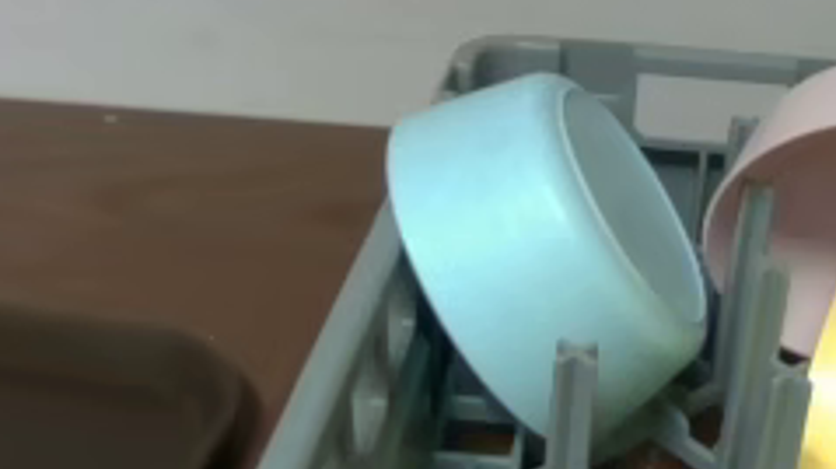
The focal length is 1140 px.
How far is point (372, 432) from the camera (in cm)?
29.2
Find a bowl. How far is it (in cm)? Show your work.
Position in the image: (543, 232)
Opposite edges: (459, 99), (642, 405)
Size in pixels = √((642 − 459)² + (405 − 99)²) = 357 px
Physical size ≈ 10.3 cm
Distance from the camera = focal length × physical size / size in pixels = 1140 × 10.3 / 357 = 32.9 cm
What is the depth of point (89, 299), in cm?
45.1
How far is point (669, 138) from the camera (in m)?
0.485
